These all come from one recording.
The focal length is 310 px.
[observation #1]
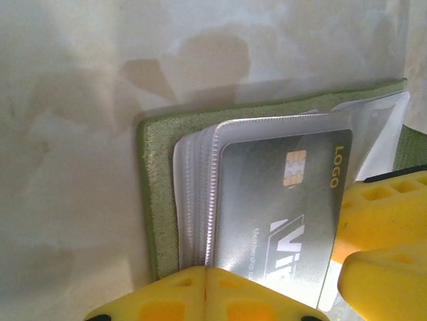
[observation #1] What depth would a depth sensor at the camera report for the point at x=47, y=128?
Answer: approximately 60 mm
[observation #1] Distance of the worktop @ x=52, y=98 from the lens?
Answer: approximately 60 mm
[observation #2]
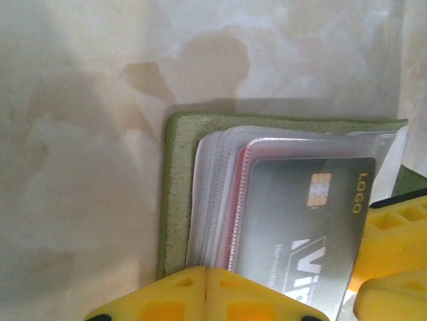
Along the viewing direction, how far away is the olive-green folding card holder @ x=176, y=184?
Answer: approximately 83 mm
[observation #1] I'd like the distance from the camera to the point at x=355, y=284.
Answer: approximately 92 mm
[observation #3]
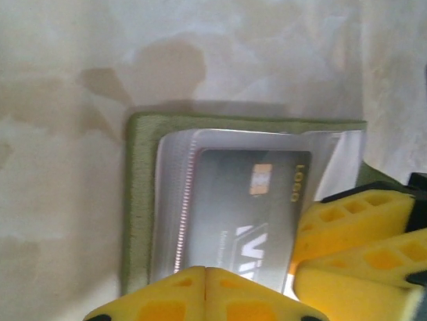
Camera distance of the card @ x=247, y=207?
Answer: approximately 106 mm
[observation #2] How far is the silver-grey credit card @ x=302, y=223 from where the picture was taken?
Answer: approximately 99 mm
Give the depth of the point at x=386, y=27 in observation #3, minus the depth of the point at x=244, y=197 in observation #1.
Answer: 95 mm
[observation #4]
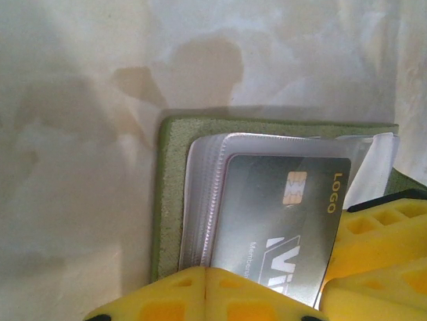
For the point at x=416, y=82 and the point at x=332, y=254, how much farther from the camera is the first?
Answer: approximately 67 mm
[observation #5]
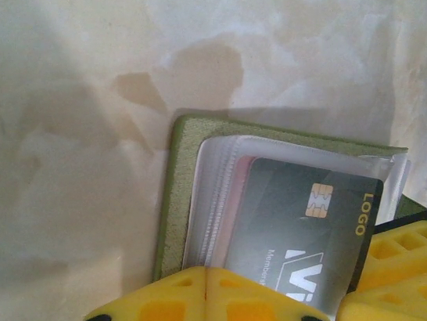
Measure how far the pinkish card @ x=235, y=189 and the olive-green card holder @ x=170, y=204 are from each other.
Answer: approximately 19 mm
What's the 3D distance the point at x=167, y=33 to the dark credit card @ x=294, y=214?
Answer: approximately 66 mm
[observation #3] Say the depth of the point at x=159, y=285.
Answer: approximately 76 mm
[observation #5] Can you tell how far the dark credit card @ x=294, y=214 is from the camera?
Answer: approximately 100 mm
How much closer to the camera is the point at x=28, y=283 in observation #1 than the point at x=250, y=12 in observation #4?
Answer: 24 mm
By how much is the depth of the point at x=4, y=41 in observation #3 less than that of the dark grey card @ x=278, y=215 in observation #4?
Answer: 35 mm
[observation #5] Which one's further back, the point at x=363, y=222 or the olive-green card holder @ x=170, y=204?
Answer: the point at x=363, y=222
